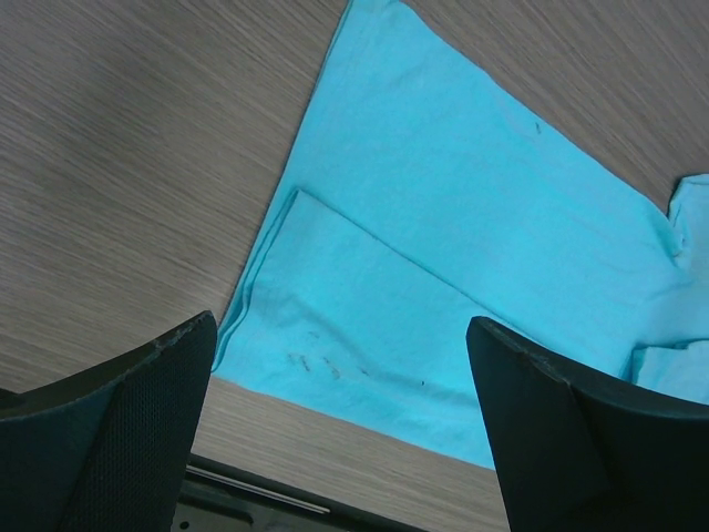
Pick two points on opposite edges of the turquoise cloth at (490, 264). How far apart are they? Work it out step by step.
Physical size ~ 29.3 cm
Endpoints: (420, 445), (546, 123)
Size in the image = sqrt((546 - 420)**2 + (445 - 123)**2) = 346 px
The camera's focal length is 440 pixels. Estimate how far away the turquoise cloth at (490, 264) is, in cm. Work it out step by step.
Distance = focal length * physical size / size in the image = 440 * 29.3 / 346 = 37.3 cm
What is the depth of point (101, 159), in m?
0.258
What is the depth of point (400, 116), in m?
0.318
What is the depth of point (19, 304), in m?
0.257
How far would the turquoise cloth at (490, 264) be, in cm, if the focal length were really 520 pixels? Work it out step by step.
Distance = focal length * physical size / size in the image = 520 * 29.3 / 346 = 44.0 cm
